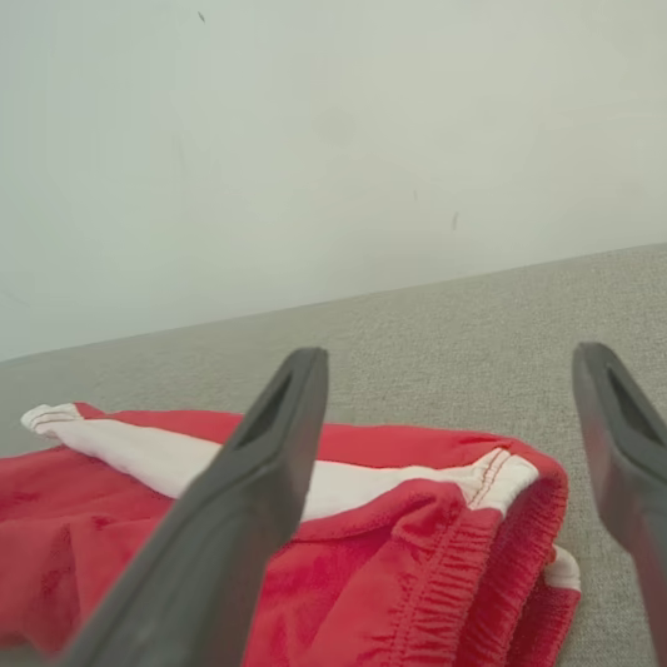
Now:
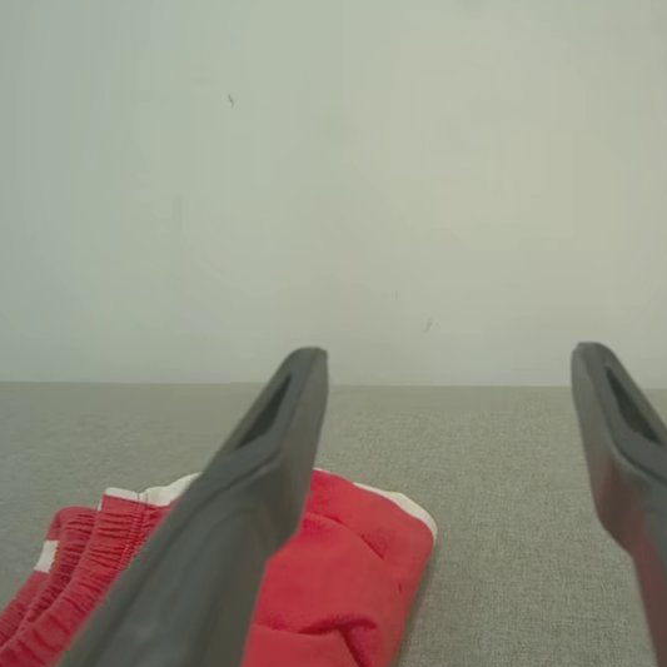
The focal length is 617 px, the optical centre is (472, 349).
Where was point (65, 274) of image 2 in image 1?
[88, 237]
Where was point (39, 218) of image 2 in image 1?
[48, 185]
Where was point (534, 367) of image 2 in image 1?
[570, 242]
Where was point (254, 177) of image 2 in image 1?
[242, 95]
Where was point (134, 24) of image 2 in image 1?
out of view
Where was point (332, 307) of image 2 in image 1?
[350, 218]
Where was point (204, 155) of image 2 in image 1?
[188, 83]
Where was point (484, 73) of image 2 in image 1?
out of view
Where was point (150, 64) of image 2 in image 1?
out of view
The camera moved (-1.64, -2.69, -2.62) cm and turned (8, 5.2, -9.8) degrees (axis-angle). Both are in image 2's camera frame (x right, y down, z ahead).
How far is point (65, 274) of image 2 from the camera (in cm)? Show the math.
Match in image 1: (88, 237)
Lens distortion: small
Without the rotation = (88, 237) rotated by (-8, -5.2, 9.8) degrees = (35, 249)
Disparity in x = 35 - 65 = -30 px
Pixels from centre = 35 - 472 = -437 px
Depth = (focal length * move right - pixels from centre * move ahead) / disparity = (617 * (-1.64) - (-437) * (-2.62)) / (-30) = (-1011.88 - 1144.94) / (-30) = -2156.82 / (-30) = 71.9 cm
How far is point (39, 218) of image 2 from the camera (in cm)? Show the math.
Match in image 1: (48, 185)
Lens distortion: too large to triangulate
Depth ~ 70.3 cm
